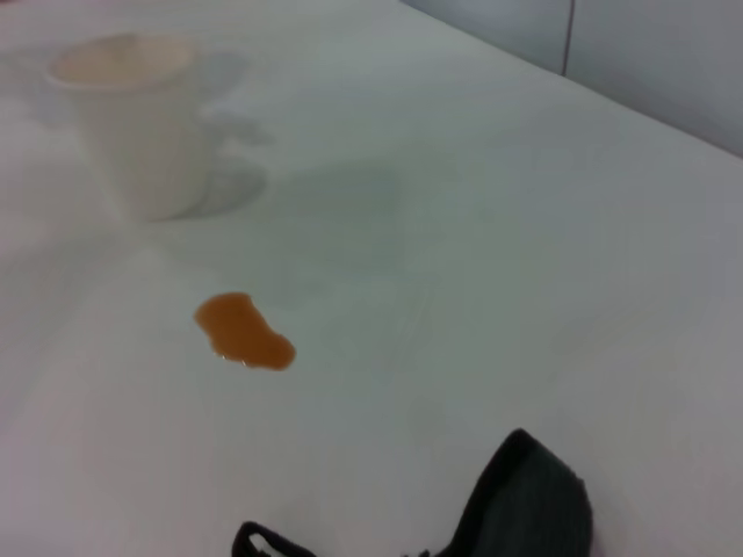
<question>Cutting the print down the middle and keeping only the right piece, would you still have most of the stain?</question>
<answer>no</answer>
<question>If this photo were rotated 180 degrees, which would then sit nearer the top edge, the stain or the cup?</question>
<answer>the stain</answer>
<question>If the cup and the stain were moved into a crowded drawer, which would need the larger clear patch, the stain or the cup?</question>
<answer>the cup</answer>
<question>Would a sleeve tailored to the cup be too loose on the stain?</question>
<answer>yes</answer>
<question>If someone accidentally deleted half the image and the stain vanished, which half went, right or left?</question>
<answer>left</answer>
